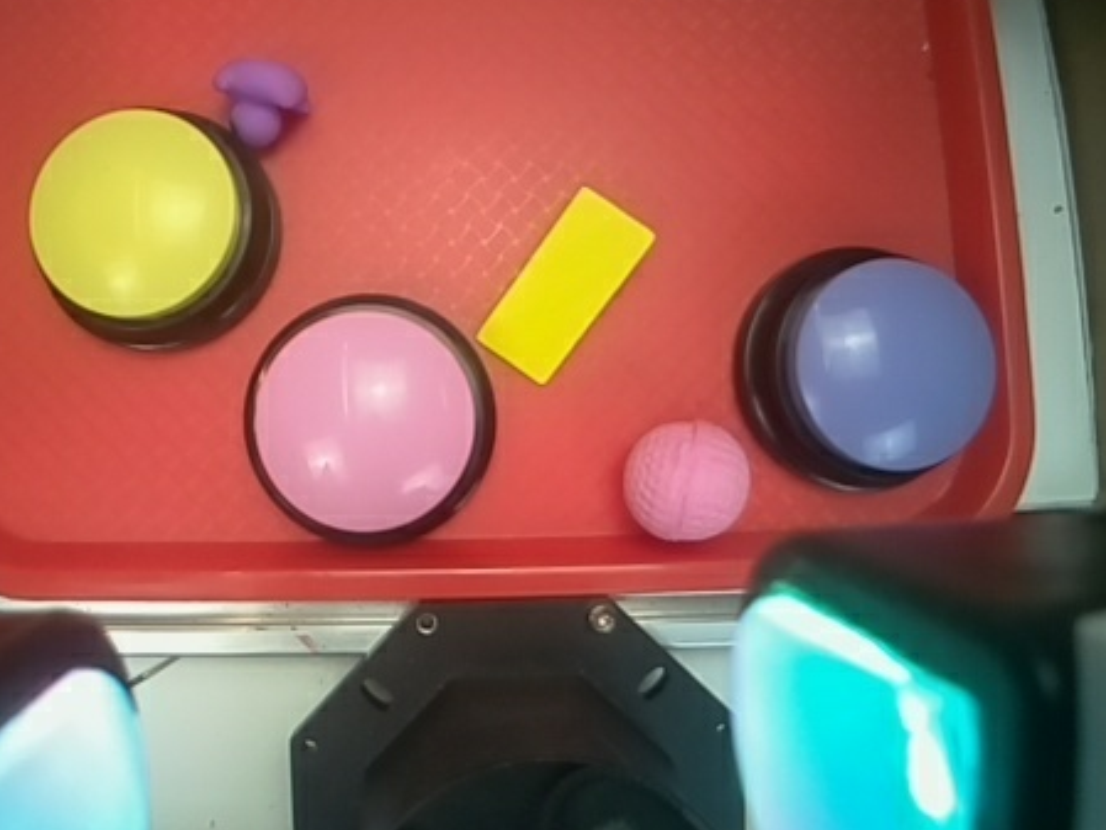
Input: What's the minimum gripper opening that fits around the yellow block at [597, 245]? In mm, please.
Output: roughly 30 mm
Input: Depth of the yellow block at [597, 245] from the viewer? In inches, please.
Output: The depth is 11.1 in.
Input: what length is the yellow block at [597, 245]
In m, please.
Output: It measures roughly 0.065 m.
